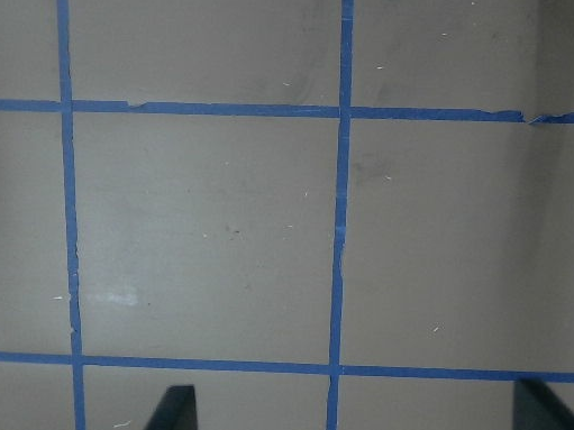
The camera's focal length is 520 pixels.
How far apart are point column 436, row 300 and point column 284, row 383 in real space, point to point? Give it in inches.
Approx. 6.4 inches.

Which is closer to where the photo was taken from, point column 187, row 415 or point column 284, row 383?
Point column 187, row 415.

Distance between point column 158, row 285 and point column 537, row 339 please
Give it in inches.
Approx. 13.9 inches.

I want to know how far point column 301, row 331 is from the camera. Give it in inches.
Approx. 19.2 inches.

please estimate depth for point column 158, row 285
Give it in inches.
Approx. 19.2 inches.

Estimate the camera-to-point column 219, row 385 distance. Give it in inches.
Approx. 19.8 inches.

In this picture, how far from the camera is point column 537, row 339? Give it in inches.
Approx. 18.5 inches.

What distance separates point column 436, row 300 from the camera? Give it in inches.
Approx. 18.6 inches.

